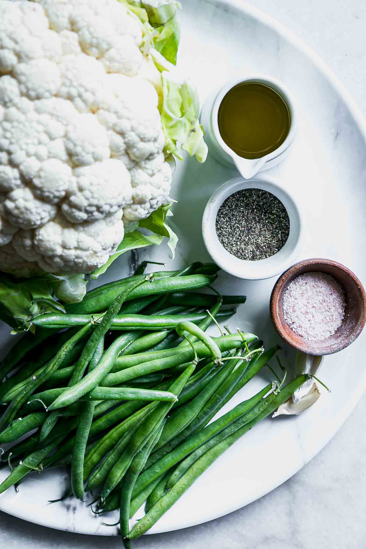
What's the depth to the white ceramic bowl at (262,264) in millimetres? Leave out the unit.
483
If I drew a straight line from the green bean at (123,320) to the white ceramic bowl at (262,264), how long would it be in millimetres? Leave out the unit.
94
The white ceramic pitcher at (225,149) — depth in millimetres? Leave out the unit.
462
